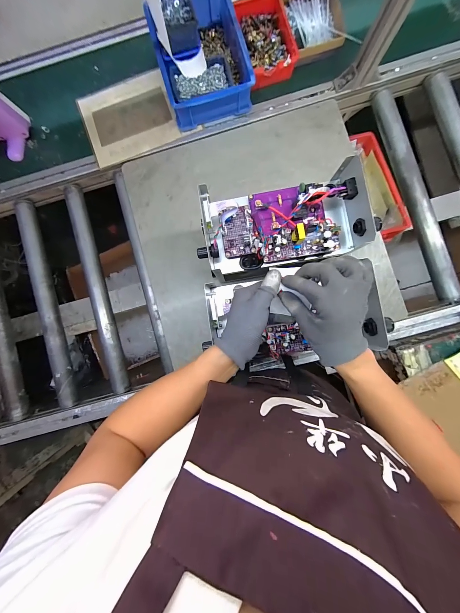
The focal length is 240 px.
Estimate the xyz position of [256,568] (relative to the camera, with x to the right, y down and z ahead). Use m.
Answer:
(0.014, 0.146, 0.141)

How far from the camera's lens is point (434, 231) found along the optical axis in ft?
2.045

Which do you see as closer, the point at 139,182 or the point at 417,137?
the point at 139,182

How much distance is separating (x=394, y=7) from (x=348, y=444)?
0.766 m

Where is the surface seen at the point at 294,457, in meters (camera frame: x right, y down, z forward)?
(0.051, 0.120, 0.200)

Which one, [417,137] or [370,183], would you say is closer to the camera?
[370,183]

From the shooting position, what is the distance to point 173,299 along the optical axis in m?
0.621

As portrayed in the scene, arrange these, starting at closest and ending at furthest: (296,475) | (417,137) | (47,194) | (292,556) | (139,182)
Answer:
(292,556) < (296,475) < (139,182) < (47,194) < (417,137)

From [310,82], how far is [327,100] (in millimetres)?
90

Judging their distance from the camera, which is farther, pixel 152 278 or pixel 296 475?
pixel 152 278

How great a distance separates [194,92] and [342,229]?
50.6cm

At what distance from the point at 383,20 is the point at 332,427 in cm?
76.7

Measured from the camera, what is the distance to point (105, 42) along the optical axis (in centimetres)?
63.4

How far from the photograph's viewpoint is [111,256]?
1237 millimetres

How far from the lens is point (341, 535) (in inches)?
6.17

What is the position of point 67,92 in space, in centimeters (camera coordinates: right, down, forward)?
(-45.8, -60.1, 62.6)

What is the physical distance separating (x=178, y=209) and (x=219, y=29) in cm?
50.8

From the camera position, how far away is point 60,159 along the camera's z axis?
62.3 centimetres

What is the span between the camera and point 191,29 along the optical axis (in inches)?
20.26

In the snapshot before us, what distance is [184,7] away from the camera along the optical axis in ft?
1.751

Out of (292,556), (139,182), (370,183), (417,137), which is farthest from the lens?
(417,137)

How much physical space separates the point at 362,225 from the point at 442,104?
550 mm

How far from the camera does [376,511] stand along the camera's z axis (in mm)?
176
